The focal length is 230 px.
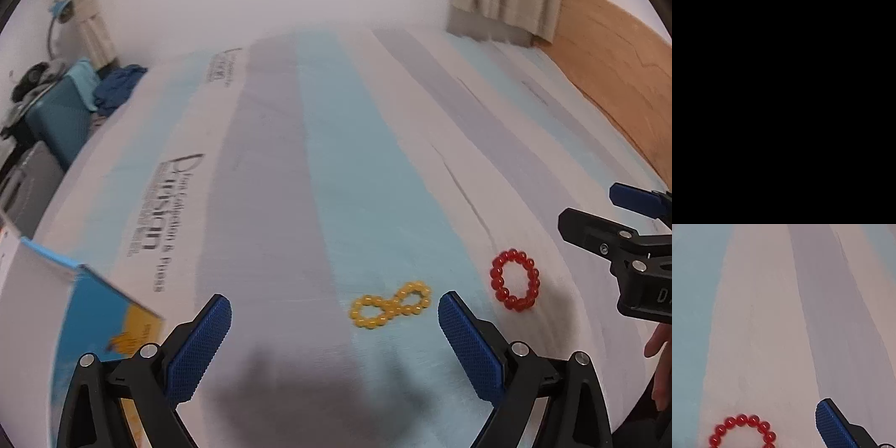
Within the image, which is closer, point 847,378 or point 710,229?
point 847,378

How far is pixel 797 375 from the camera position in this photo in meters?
0.299

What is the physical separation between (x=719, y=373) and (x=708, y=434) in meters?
0.079

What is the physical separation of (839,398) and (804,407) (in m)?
0.052

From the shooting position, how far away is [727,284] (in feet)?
1.254

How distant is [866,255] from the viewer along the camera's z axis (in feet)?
1.871

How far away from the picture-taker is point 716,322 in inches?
12.76

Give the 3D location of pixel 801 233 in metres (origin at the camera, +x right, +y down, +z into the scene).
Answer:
(0.057, -0.264, 0.561)

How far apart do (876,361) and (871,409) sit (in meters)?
0.086

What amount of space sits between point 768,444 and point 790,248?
42.0cm

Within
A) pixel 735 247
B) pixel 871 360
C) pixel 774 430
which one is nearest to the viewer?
pixel 774 430

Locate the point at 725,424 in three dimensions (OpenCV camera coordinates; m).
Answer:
(-0.061, 0.097, 0.232)

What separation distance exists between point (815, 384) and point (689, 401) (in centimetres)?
16.0

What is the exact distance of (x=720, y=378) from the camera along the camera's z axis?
10.64 inches

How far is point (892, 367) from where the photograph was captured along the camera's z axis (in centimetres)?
34.9

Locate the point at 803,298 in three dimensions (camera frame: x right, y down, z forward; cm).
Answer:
(3.7, -6.5, 40.3)

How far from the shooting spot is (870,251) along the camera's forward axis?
1.954 ft

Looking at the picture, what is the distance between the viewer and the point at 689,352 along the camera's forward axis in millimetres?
280

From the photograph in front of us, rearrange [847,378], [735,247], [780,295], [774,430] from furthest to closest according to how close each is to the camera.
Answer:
[735,247] > [780,295] > [847,378] > [774,430]

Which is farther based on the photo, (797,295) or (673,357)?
(797,295)

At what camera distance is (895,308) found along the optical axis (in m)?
0.456

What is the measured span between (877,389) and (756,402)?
0.180 meters
